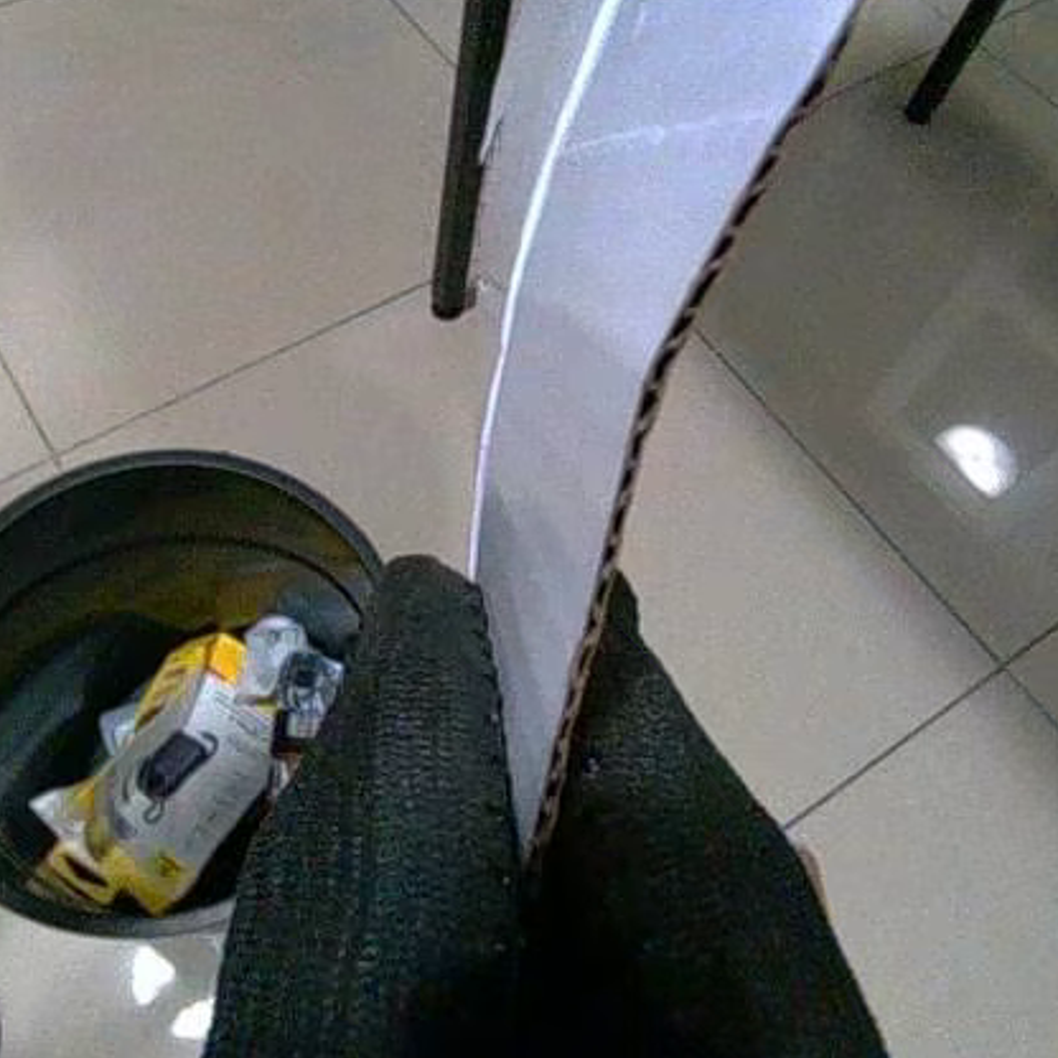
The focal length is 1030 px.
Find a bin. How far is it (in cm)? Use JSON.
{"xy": [133, 555], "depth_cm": 60.2}
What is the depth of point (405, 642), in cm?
7.2
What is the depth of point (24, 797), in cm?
56.2
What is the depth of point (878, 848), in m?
0.719
